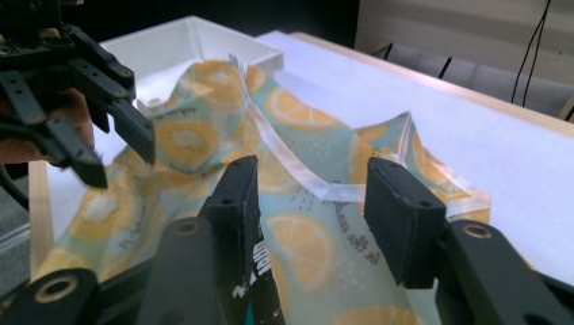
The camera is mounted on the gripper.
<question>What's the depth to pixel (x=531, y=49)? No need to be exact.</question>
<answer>about 111 cm</answer>
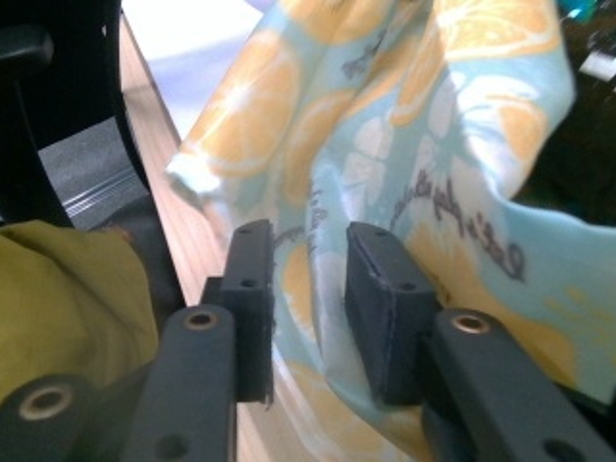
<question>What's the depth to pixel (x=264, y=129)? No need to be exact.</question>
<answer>about 16 cm</answer>
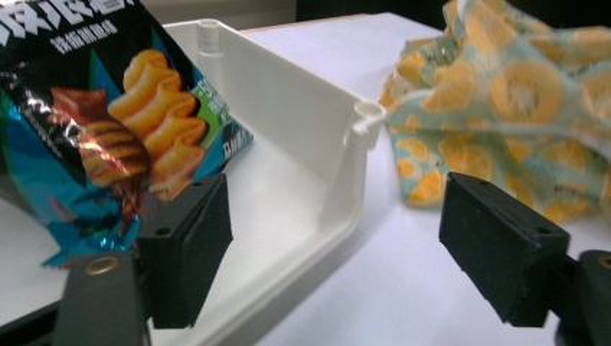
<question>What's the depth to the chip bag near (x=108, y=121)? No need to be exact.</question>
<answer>about 17 cm</answer>
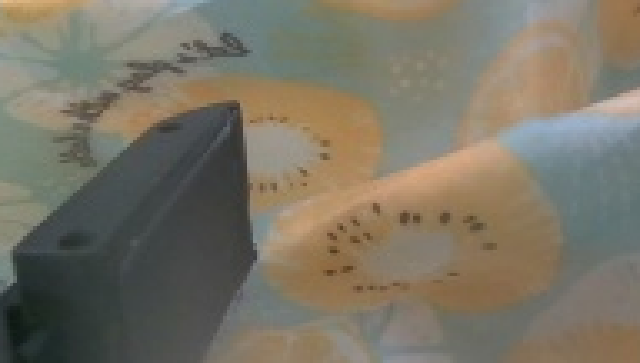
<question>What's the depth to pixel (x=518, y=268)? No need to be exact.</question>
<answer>about 13 cm</answer>
